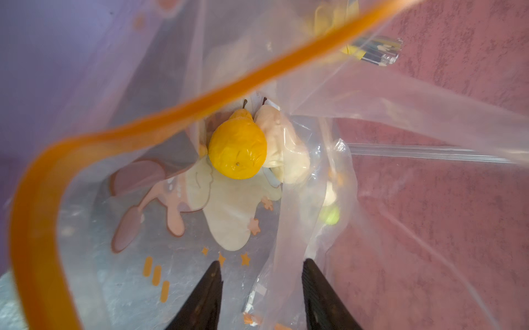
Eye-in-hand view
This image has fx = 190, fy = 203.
For alignment with the yellow-orange pear, what lateral step should the arm take? Tell me briefly.
It's 1.1 inches left.
Measured only along the gripper's pointing direction, how far away from the fingertips is the yellow-orange pear? Tell me briefly.
About 5.2 inches along the axis.
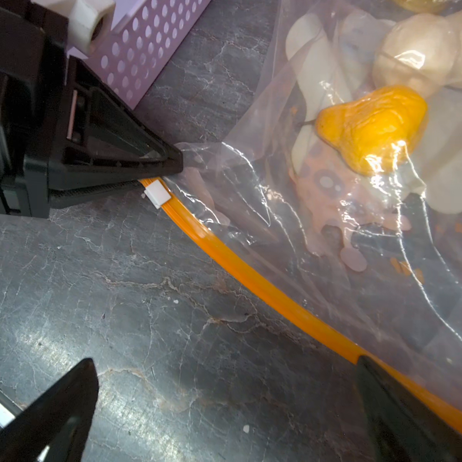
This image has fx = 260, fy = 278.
For alignment with the orange zip strip seen at (257, 287), what lateral step should the arm take? Tell me briefly.
It's 1.1 inches right.
Measured only along the gripper's pointing direction, how far away from the fingertips is the orange zip strip seen at (257, 287)? Tell me briefly.
About 4.5 inches along the axis.
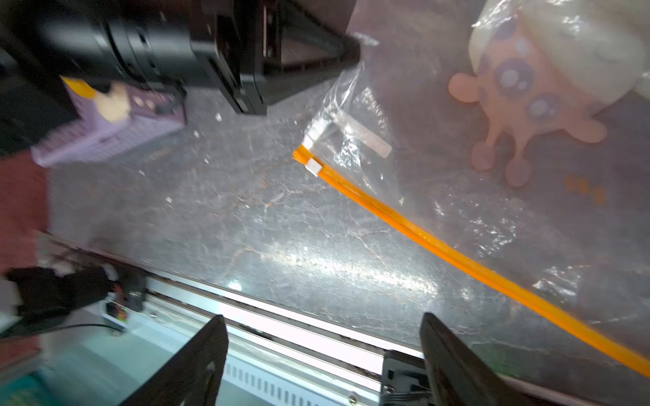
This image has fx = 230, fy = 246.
For alignment with the orange toy seen at (520, 116), what lateral step should the arm take? Tell me briefly.
It's 6.8 inches right.
Measured only along the gripper's pointing direction, how far away from the fingertips is the white slider seen at (314, 166)? Tell me briefly.
About 7.7 inches along the axis.
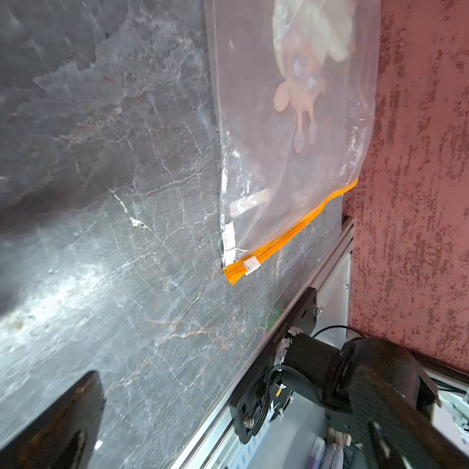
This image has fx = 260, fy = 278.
For alignment with the white slider seen at (250, 264), what lateral step should the arm take? Tell me briefly.
It's 0.8 inches right.
Measured only along the gripper's pointing direction, how far away from the fingertips is the white slider seen at (250, 264)? Tell me briefly.
About 5.2 inches along the axis.
